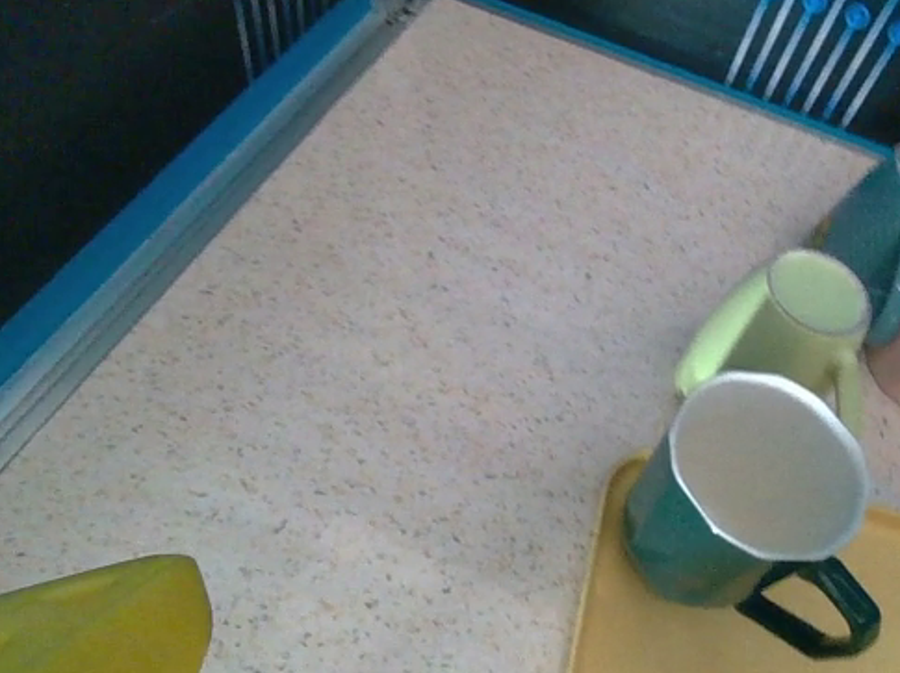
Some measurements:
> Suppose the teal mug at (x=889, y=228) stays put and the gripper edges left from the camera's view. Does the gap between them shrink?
no
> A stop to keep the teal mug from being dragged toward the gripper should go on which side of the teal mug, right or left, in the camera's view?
left
